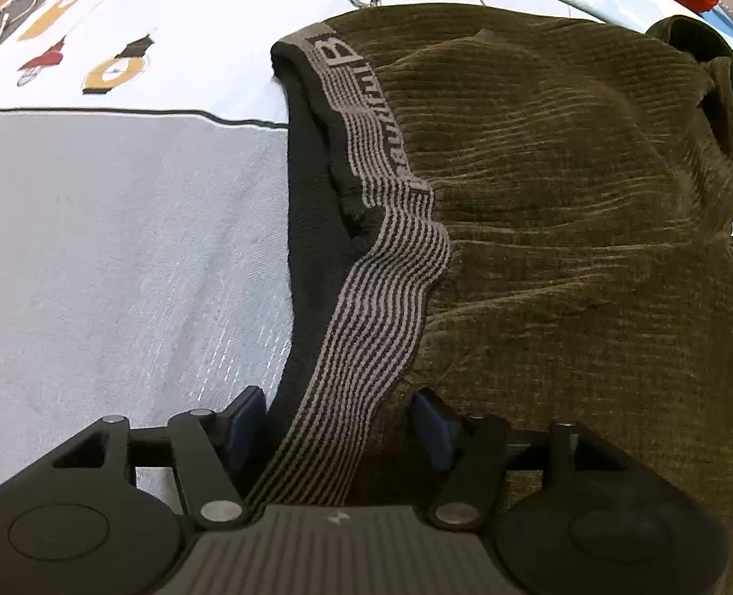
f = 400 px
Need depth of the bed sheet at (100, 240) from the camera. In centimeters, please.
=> approximately 19.9 centimeters
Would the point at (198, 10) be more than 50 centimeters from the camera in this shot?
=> nope
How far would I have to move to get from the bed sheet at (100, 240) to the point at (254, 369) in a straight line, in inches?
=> approximately 5.0 inches
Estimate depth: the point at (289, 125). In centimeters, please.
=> approximately 21.7 centimeters
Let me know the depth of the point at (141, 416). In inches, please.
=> approximately 6.6 inches
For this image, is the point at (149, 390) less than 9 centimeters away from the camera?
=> nope
